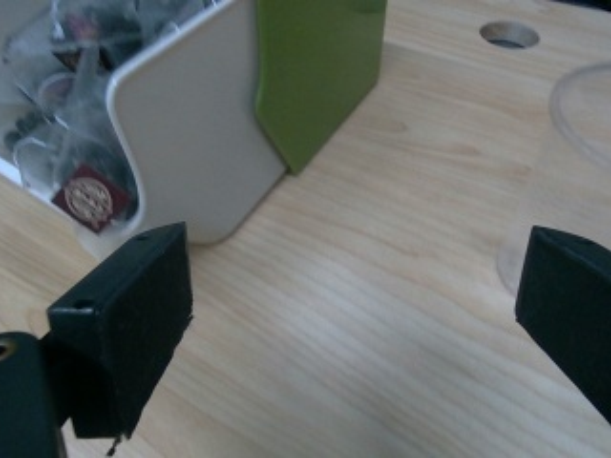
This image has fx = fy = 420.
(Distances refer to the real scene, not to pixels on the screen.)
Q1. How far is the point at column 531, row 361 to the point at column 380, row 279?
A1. I get 7.5 cm.

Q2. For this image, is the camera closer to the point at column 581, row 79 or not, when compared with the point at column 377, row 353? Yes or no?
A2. yes

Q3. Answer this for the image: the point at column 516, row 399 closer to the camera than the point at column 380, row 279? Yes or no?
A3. yes

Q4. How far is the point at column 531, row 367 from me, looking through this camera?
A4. The depth is 17.7 cm.

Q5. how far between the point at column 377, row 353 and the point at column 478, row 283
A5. They're about 6.4 cm apart.

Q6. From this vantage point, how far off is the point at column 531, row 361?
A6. I'd say 17.8 cm.

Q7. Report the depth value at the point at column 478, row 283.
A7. The point at column 478, row 283 sits about 20.4 cm away.

